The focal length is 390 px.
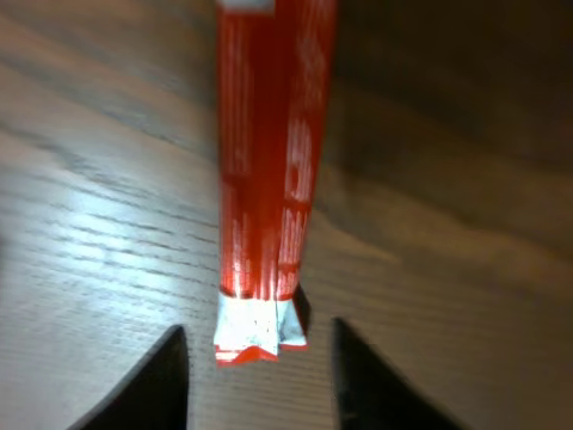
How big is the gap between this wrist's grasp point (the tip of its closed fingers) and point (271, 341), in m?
0.036

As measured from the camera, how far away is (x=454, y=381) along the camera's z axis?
6.65 inches

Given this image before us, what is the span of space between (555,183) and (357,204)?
0.068 m

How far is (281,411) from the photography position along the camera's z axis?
0.161m

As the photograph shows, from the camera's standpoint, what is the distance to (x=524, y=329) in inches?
6.40

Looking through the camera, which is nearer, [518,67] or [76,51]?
[76,51]

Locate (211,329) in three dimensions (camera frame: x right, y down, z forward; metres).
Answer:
(-0.027, 0.041, 0.139)

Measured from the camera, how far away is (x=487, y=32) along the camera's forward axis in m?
0.114

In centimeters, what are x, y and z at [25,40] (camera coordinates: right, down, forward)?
(-6.8, -4.6, 9.4)

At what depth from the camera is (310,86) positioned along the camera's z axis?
101 mm

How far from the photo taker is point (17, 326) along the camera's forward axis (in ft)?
0.414

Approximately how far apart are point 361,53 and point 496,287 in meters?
0.101

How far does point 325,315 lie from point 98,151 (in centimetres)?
9.6

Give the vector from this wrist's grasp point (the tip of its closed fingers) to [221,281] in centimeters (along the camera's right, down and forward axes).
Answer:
(-1.2, -1.3, 2.7)

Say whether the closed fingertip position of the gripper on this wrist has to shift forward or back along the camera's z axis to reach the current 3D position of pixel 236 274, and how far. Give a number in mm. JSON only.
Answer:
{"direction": "forward", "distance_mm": 23}

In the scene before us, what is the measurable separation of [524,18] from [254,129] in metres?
0.083

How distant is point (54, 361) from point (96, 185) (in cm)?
7.2

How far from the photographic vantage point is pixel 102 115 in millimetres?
105

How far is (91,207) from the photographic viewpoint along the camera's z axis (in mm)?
114

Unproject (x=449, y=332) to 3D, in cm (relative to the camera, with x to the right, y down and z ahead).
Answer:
(6.3, 4.6, 15.7)

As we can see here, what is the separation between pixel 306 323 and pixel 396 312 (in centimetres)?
3.5

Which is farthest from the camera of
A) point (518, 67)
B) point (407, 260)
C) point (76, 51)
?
point (407, 260)

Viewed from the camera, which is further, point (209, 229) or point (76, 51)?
point (209, 229)

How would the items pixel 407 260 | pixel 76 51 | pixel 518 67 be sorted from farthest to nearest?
pixel 407 260 → pixel 518 67 → pixel 76 51

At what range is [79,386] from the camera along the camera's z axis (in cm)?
14.0

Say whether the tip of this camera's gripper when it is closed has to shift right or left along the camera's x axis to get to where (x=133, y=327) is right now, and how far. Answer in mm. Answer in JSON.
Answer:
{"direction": "left", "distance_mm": 46}
